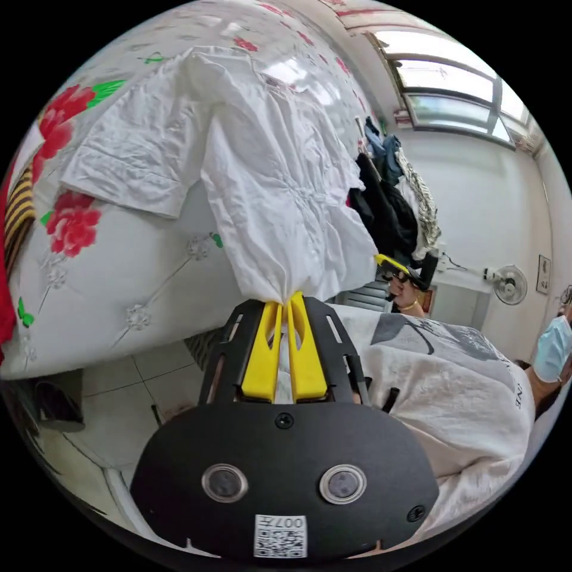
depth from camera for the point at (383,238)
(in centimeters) It's roughly 69.0 centimeters from the lens.
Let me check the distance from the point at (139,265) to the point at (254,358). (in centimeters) Just about 20.4 centimeters.
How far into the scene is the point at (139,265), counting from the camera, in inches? Roughly 6.4 inches from the viewpoint.
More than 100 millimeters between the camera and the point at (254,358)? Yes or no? No.
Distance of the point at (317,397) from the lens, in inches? 2.4 inches from the camera.
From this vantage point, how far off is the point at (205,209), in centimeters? Somewhere near 21.8 centimeters.
